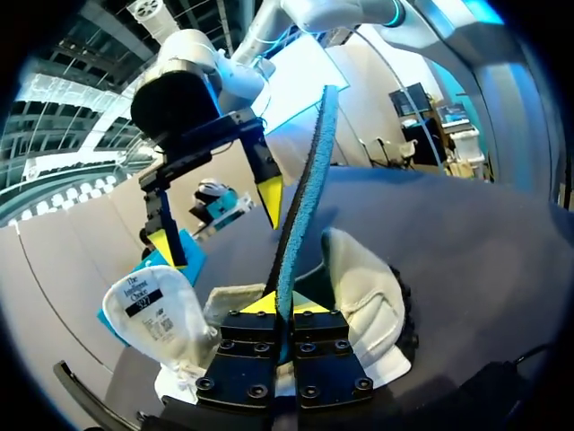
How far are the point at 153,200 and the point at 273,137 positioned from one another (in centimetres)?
212.2

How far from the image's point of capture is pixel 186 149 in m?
0.149

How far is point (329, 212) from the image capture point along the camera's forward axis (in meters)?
0.429

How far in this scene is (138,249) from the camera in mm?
1831

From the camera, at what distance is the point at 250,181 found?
2291 millimetres

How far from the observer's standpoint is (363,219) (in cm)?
32.3

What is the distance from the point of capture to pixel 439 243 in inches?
6.87

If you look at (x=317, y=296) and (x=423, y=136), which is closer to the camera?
(x=317, y=296)

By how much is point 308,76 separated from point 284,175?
3.932ft

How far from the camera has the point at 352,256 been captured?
9.6cm

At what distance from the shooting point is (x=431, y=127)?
154.1cm

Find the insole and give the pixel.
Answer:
(285, 310)

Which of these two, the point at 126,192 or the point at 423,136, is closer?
the point at 423,136

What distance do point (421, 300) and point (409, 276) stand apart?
1.50 inches

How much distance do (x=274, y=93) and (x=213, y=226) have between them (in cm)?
151.6

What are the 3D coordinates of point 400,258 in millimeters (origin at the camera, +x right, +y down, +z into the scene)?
(142, 47, 201)

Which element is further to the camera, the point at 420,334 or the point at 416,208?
the point at 416,208

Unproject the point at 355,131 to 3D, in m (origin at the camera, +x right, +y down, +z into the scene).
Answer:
(0.814, -1.030, 1.934)
